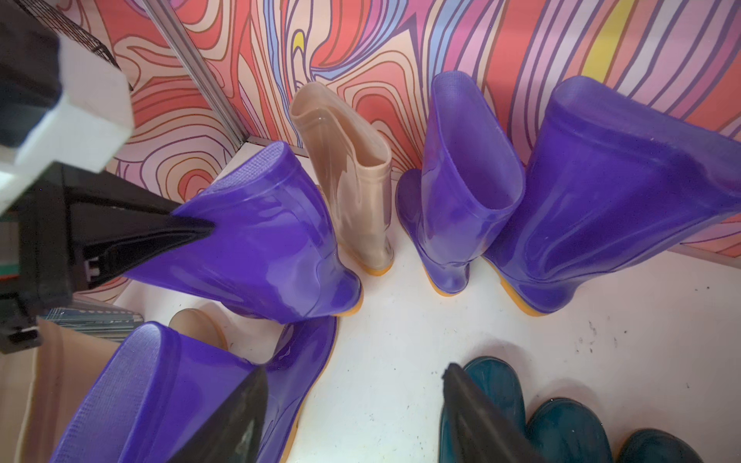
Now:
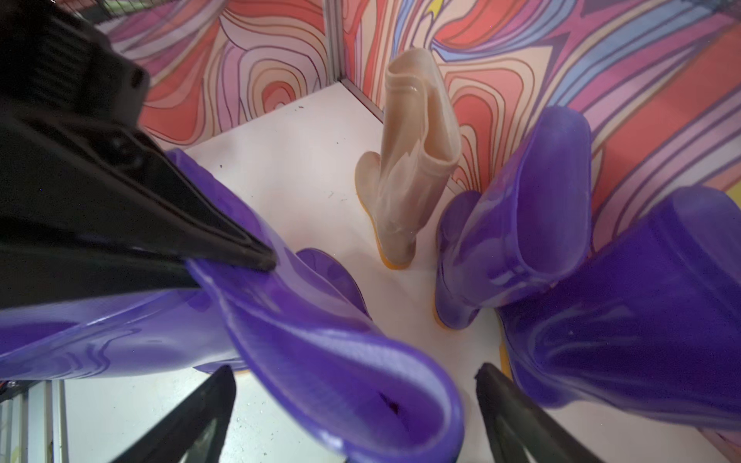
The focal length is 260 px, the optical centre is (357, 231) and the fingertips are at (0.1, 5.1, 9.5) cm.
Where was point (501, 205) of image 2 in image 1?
[442, 170]
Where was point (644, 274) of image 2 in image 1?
[568, 163]
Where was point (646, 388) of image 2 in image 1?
[617, 244]
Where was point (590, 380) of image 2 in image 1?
[579, 264]
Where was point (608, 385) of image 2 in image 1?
[592, 259]
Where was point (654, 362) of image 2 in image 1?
[612, 221]
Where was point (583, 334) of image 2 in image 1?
[555, 232]
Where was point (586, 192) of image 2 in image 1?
[496, 127]
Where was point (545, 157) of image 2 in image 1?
[452, 115]
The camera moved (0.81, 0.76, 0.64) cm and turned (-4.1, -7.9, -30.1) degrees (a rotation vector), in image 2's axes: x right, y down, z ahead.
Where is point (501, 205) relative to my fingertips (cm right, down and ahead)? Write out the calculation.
In image 1: (442, 170)
Lens distortion: small
With the camera's turn undone = (442, 170) rotated by (4.1, 7.9, 30.1) degrees = (510, 211)
Disparity in x = 510 - 501 = 9 px, too small to triangulate
Depth by eye ≈ 19.9 cm
Right of the camera = (x - centre x) * depth / focal length = (501 - 357) * 19.9 / 260 = 11.0 cm
Down from the camera = (y - centre y) * depth / focal length = (205 - 231) * 19.9 / 260 = -2.0 cm
Offset = (right, down, depth) - fingertips = (11.0, -2.0, 19.9) - (0.1, 5.1, 9.5) = (10.9, -7.1, 10.4) cm
Between the fingers? no
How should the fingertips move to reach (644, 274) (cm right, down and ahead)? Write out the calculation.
In image 1: (568, 163)
Lens distortion: small
With the camera's turn undone = (568, 163) rotated by (4.1, 7.9, 30.1) degrees = (648, 276)
Disparity in x = 648 - 644 = 4 px, too small to triangulate
Depth by eye ≈ 19.5 cm
Right of the camera ≈ 21.7 cm
Down from the camera ≈ 3.1 cm
Offset = (right, down, depth) - fingertips = (21.7, 3.1, 19.5) - (0.1, 5.1, 9.5) = (21.6, -2.0, 10.0) cm
Between the fingers? no
